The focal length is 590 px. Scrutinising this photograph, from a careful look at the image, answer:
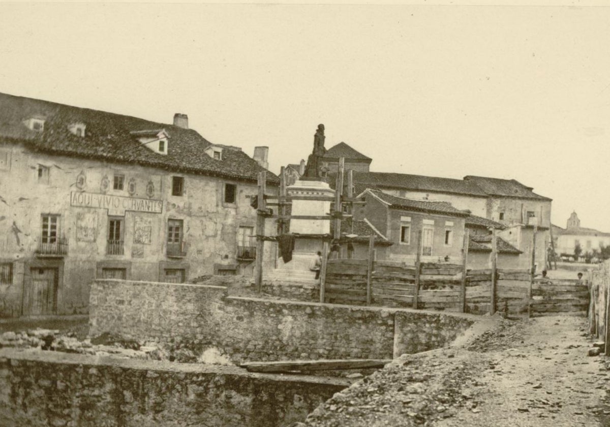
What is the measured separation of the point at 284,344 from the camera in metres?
12.8

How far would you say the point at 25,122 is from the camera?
18.7m

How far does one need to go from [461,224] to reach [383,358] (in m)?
21.2

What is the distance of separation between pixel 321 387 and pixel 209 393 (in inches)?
62.2

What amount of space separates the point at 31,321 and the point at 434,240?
19702mm

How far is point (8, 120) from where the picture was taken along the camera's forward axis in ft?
51.8

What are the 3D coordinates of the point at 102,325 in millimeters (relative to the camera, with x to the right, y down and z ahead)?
(-5291, 2935, 15492)

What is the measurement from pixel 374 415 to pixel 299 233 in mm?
10368

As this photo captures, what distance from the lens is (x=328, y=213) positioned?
54.3 ft

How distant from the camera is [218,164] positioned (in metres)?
26.6

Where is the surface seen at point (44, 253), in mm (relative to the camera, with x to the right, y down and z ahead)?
(-8845, 1375, 20125)

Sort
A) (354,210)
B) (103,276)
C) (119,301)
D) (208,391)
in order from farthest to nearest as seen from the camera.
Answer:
(354,210)
(103,276)
(119,301)
(208,391)

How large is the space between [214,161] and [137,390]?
18.8 metres

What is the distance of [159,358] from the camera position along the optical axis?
547 inches

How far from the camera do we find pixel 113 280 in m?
15.5

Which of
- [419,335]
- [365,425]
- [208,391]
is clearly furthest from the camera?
[419,335]

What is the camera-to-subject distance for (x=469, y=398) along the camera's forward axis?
608 centimetres

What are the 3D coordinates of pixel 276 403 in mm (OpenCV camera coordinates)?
(-406, 2692, 8367)

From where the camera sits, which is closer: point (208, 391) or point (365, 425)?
point (365, 425)

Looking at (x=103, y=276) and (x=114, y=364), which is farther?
(x=103, y=276)

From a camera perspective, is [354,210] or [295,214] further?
[354,210]

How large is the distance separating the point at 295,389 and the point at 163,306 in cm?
686

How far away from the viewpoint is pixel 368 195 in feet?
97.7
